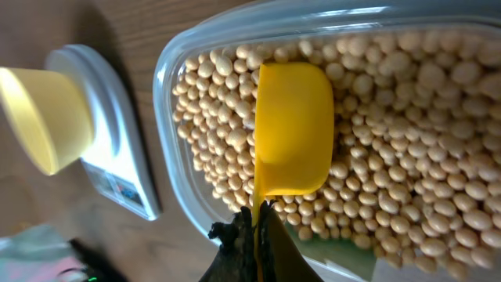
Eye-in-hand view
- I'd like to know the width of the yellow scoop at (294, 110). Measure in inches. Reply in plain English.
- Around 1.2in, I'd say.
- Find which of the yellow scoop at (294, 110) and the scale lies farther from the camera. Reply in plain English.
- the scale
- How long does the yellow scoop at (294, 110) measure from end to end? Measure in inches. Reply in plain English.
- Probably 2.1in.
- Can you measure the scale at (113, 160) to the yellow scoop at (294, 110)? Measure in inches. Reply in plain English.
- It comes to 10.9in.
